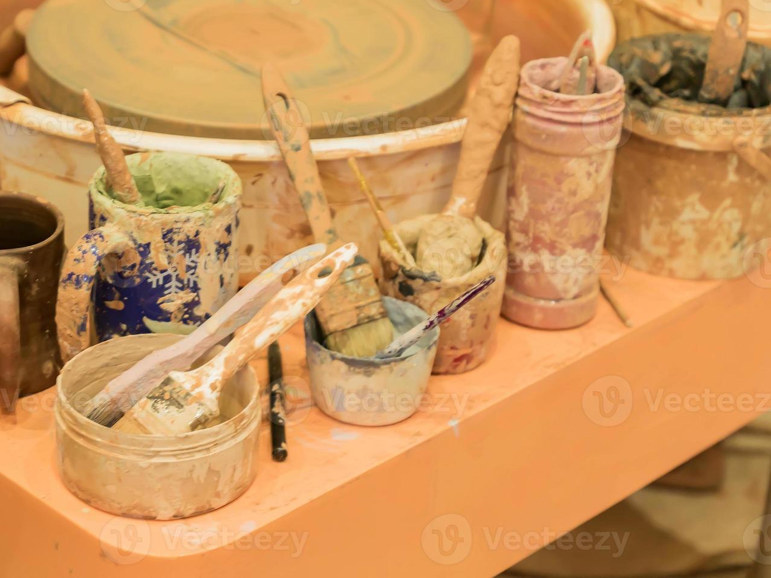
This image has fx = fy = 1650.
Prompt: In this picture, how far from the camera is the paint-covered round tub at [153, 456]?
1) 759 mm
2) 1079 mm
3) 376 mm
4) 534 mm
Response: 1

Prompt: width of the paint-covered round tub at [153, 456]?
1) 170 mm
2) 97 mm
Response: 2

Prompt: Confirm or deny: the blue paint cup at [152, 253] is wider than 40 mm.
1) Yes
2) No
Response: 1

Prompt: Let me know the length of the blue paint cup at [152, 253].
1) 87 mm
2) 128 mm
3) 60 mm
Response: 2

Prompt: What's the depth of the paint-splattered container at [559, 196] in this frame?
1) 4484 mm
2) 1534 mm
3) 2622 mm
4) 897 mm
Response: 4

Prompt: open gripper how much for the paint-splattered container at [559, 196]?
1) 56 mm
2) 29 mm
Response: 1

